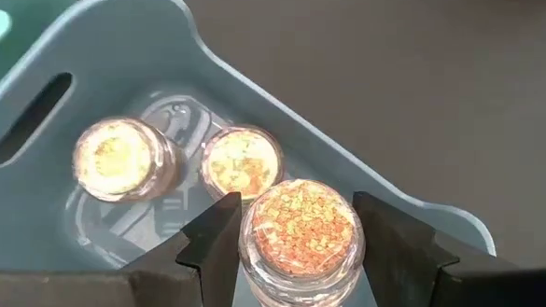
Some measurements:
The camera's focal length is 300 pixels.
At what distance from the camera does the blue-grey tray seen at (200, 61) appear?
Answer: 14.9 cm.
Which one is less deep in the scene, the small cork-topped spice jar seen at (301, 230) or the point at (47, 133)?
Answer: The small cork-topped spice jar seen at (301, 230).
Tell me the distance from the viewpoint to the point at (42, 73).
Answer: 10.9 cm.
Is it the point at (369, 133) or the point at (217, 279) that's closer to the camera?
Answer: The point at (217, 279).
camera to the point at (122, 174) distance pls
Answer: 12.4 cm.
the camera and the point at (179, 162) less than 40 cm apart?
Answer: Yes.
how far away is the point at (226, 154) from the camera in this shot
Answer: 13.0 cm.
